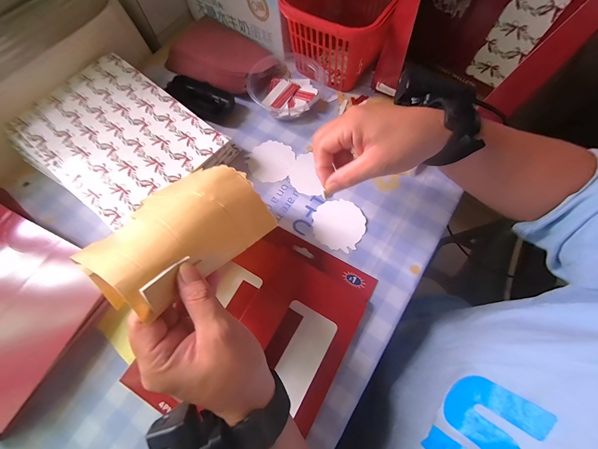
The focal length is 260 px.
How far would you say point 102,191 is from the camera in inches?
12.47

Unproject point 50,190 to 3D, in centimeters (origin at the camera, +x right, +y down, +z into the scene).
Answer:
(-36.5, -5.0, 38.5)

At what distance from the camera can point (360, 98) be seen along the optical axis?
0.423m

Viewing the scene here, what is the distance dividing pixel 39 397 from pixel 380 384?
1.297 ft

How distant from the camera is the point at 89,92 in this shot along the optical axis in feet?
1.243

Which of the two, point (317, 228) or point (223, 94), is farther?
point (223, 94)

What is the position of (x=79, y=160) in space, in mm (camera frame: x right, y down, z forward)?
(-282, -82, 337)

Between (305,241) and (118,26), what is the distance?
0.451m

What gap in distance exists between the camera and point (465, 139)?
8.61 inches

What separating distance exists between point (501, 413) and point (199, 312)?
0.774 feet

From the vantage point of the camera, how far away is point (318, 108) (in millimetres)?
426

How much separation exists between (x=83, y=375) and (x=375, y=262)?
35.9 centimetres

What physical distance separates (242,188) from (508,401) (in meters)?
0.285

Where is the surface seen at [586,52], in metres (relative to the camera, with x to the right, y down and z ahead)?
(1.199, -0.718, 1.091)

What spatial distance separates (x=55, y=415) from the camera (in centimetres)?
28.1

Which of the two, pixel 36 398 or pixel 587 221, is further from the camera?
pixel 36 398

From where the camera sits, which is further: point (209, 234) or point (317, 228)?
point (317, 228)

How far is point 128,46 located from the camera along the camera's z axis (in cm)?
43.9

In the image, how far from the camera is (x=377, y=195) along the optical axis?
36.5cm

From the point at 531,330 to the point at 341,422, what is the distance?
200 millimetres

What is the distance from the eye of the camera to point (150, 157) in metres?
0.338

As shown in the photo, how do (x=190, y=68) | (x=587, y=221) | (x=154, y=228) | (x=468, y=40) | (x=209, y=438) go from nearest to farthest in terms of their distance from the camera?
(x=209, y=438) → (x=154, y=228) → (x=587, y=221) → (x=468, y=40) → (x=190, y=68)

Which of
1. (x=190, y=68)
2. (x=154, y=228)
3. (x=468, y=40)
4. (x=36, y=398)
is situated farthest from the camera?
(x=190, y=68)
